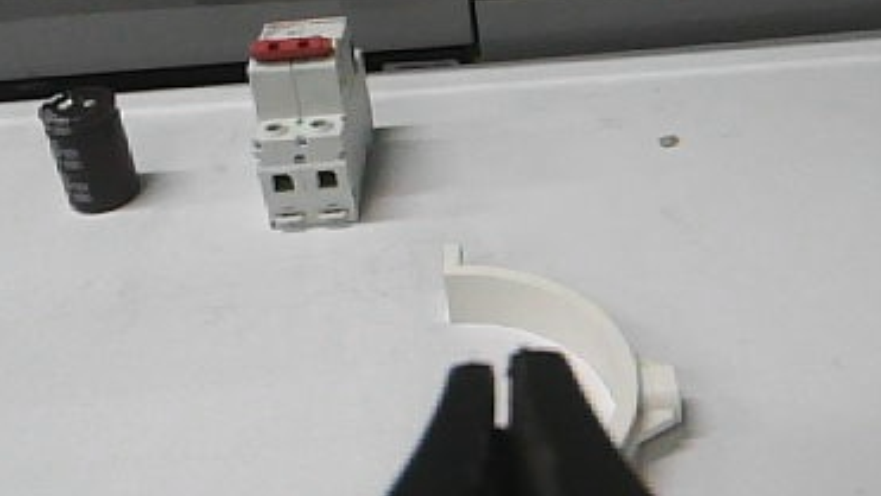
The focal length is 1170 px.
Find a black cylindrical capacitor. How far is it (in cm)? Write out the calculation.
Pixel: (84, 122)
Edge pixels: (71, 90), (111, 209)
Apparent size = √((111 − 71)² + (209 − 90)²) = 126 px
Actual size ≈ 5.2 cm
Distance = focal length × actual size ÷ apparent size = 1170 × 5.2 ÷ 126 = 48.3 cm
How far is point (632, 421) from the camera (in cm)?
33.6
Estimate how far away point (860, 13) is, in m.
0.581
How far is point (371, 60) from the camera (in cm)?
59.6
